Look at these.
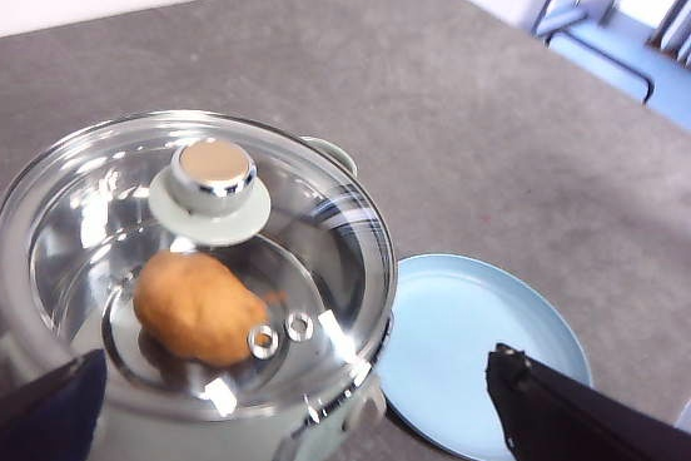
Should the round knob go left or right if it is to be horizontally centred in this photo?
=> right
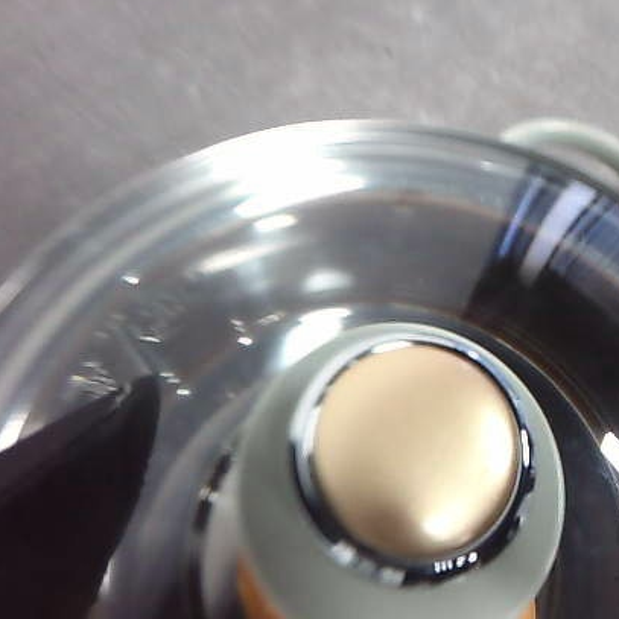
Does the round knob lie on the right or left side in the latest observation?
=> right
